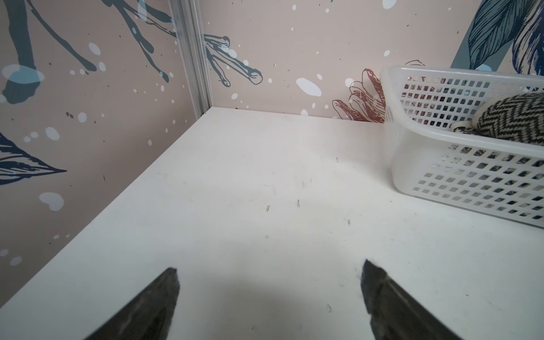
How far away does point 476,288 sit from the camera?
0.569ft

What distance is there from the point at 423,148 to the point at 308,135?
0.655 feet

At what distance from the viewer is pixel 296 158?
0.32 meters

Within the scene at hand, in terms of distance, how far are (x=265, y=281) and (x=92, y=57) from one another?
1.138ft

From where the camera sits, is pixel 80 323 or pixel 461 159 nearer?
pixel 80 323

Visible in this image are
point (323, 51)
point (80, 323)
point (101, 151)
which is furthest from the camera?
point (323, 51)

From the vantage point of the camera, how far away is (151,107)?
364mm

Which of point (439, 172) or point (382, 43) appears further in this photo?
point (382, 43)

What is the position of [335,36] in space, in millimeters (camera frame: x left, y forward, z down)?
(-135, 394, -251)

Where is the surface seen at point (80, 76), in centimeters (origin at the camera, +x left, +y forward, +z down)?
(24.9, 24.9, -11.1)

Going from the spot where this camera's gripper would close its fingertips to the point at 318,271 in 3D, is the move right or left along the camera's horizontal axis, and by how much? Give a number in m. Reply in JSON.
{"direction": "right", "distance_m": 0.046}

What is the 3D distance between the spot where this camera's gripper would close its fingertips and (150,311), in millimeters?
51

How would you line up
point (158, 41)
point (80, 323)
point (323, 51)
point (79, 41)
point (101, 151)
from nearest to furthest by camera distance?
point (80, 323) → point (79, 41) → point (101, 151) → point (158, 41) → point (323, 51)

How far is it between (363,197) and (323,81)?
11.47 inches

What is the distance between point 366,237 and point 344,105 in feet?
1.10

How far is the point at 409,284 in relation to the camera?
0.578ft

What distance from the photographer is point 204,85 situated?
483mm

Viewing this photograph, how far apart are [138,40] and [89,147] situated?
0.611 feet

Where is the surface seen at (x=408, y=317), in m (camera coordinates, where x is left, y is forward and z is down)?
(-0.047, 0.065, 0.048)

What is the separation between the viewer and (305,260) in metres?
0.19

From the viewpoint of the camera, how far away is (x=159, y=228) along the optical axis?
0.22m

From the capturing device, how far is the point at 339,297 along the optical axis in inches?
6.60

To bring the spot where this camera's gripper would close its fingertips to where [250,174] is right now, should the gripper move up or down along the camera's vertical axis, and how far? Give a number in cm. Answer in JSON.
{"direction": "up", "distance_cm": 3.9}

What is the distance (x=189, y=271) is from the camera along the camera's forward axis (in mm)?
184

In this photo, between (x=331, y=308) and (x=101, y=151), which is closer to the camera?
(x=331, y=308)

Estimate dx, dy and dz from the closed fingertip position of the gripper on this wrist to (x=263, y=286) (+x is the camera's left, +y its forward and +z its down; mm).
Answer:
(7, 79, 52)

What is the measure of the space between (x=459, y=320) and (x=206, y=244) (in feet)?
0.76
